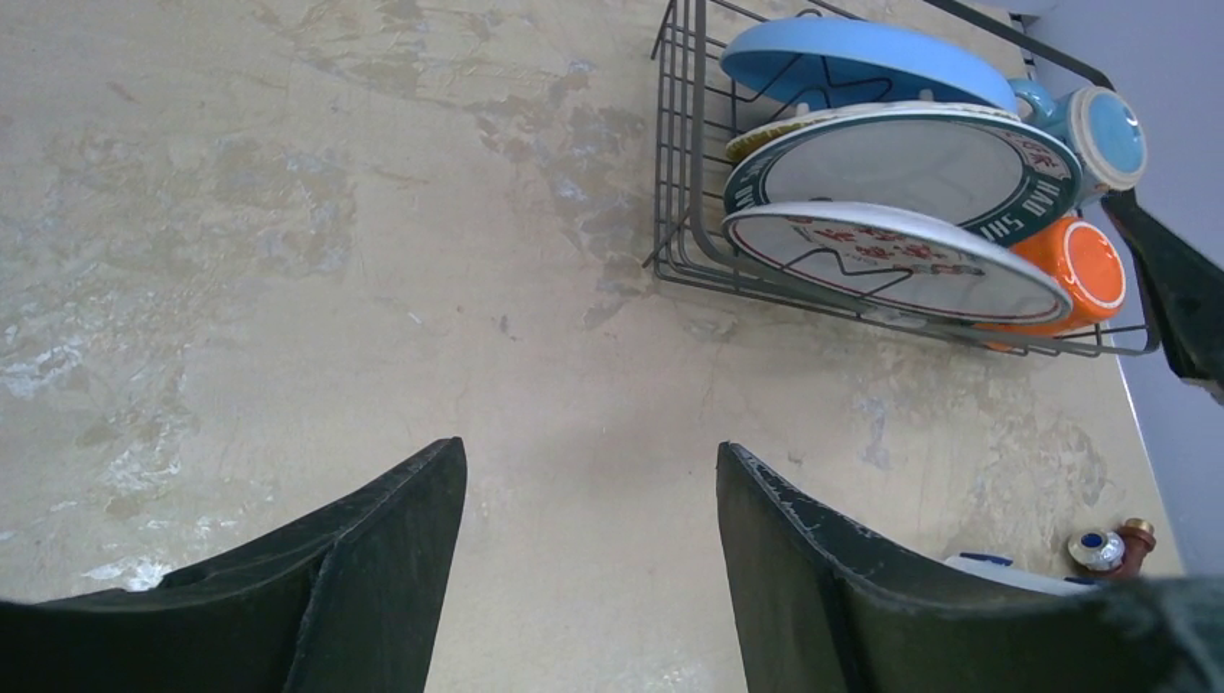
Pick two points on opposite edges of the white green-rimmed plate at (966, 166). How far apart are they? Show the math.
Physical size ≈ 17.7 cm
Edges: (759, 150), (1078, 188)
Size in the image = √((1078 - 759)² + (188 - 150)²) = 321 px
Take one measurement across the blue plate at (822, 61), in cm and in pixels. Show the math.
Physical size ≈ 16.2 cm
Edges: (720, 62), (990, 65)
Size in the image = √((990 - 720)² + (65 - 62)²) = 270 px
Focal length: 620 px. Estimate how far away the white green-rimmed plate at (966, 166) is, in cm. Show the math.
Distance from the camera = focal length × physical size / size in the image = 620 × 17.7 / 321 = 34.2 cm
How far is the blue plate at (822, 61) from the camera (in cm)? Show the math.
Distance from the camera = focal length × physical size / size in the image = 620 × 16.2 / 270 = 37.2 cm
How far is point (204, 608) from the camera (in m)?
0.055
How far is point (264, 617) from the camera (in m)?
0.064
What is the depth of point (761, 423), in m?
0.446
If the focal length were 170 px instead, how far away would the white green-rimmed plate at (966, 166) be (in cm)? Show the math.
Distance from the camera = focal length × physical size / size in the image = 170 × 17.7 / 321 = 9.4 cm
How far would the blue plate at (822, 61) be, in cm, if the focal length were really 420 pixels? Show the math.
Distance from the camera = focal length × physical size / size in the image = 420 × 16.2 / 270 = 25.2 cm
